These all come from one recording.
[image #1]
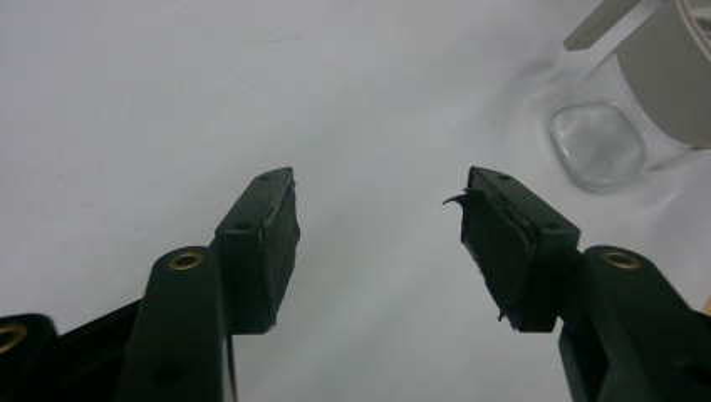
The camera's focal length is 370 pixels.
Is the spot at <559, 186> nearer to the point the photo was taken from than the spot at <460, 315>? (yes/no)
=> No.
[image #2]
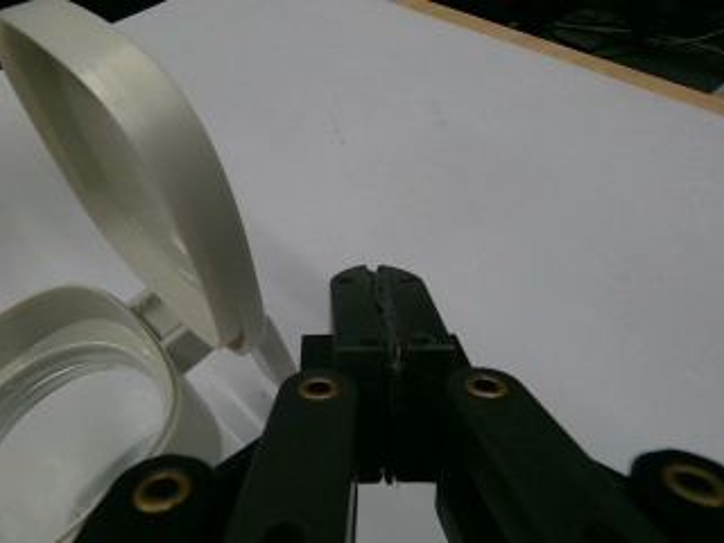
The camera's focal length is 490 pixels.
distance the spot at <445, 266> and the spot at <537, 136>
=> 13.4 centimeters.
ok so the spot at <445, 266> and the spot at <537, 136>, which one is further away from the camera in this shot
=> The spot at <537, 136>.
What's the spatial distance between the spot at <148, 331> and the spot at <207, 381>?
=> 9.9 centimeters.
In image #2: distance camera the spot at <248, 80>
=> 39.7 centimeters.
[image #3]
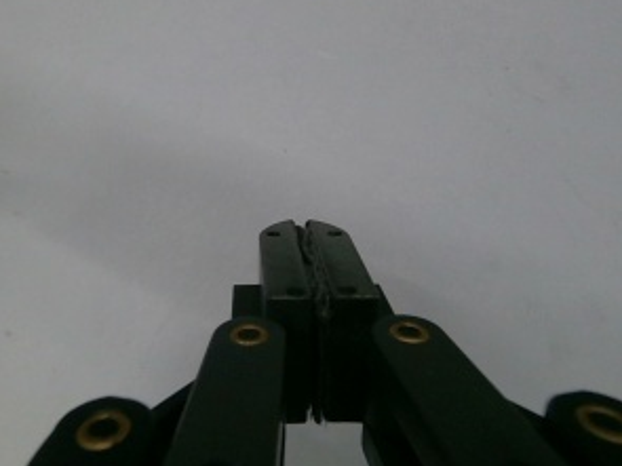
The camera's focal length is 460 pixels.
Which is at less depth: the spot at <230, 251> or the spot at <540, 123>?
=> The spot at <230, 251>.
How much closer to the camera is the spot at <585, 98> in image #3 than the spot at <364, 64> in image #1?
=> 6.0 centimeters.
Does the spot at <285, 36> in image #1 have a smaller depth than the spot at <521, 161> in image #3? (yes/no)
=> No.
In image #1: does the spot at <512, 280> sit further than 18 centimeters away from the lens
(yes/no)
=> No.
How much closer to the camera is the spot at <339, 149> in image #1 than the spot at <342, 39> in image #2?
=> 19.7 centimeters.
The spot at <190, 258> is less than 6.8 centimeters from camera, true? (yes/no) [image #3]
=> No.
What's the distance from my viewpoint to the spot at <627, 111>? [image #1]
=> 22.6 centimeters.
